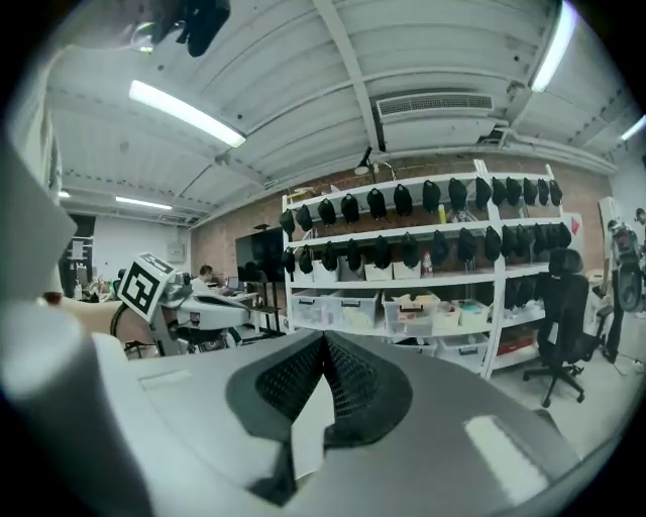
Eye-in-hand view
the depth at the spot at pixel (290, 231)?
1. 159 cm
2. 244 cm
1.

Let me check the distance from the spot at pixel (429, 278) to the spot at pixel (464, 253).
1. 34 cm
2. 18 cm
1.

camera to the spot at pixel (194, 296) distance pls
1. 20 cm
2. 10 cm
1.

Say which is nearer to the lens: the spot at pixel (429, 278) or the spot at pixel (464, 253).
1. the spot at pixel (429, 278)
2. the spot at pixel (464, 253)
2.

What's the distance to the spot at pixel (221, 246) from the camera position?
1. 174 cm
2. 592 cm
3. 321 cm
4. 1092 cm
3.

